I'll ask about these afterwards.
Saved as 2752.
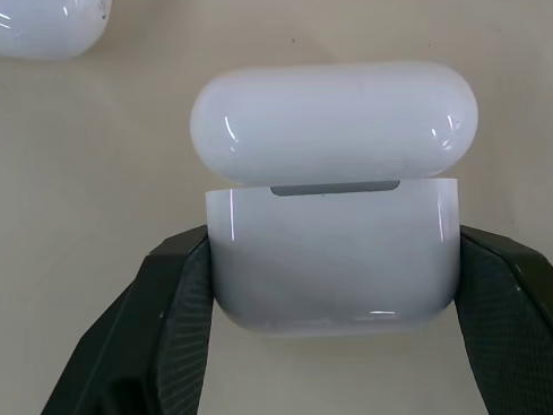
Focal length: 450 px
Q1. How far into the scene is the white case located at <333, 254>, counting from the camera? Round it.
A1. 8 cm

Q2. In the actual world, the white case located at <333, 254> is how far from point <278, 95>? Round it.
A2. 3 cm

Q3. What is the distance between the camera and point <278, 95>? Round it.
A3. 7 cm

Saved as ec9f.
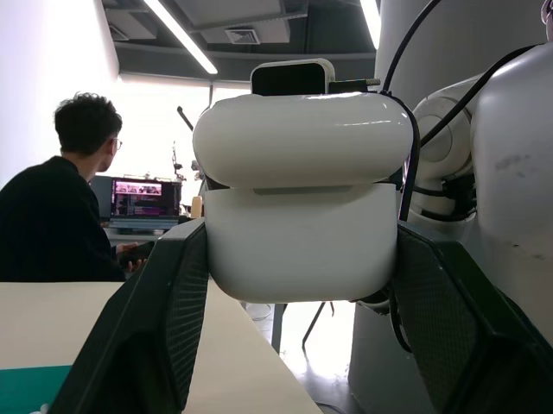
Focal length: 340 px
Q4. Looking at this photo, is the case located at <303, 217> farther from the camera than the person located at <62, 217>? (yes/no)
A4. No

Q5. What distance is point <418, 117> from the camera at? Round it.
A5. 29 cm

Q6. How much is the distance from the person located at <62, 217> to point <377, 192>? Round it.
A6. 100 cm

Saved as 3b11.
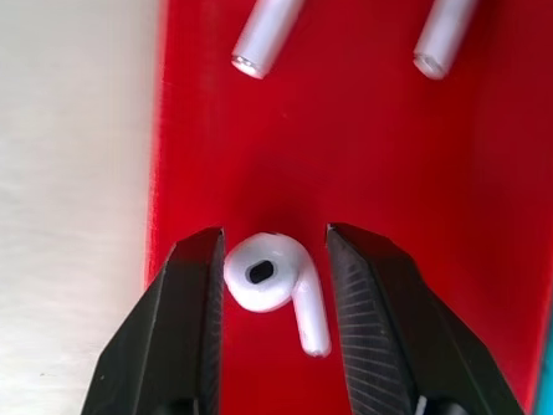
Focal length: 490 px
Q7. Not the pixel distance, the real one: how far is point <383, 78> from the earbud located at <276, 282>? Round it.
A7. 5 cm

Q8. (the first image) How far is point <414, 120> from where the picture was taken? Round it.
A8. 7 cm

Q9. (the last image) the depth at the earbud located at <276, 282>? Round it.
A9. 10 cm

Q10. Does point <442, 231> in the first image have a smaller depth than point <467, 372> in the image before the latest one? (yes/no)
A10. No

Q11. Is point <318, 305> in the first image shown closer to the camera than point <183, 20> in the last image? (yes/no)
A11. Yes

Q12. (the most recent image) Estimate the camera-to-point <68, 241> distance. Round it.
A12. 11 cm

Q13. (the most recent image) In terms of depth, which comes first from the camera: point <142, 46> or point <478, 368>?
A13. Point <478, 368>

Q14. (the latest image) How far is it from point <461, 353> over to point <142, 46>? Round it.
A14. 9 cm

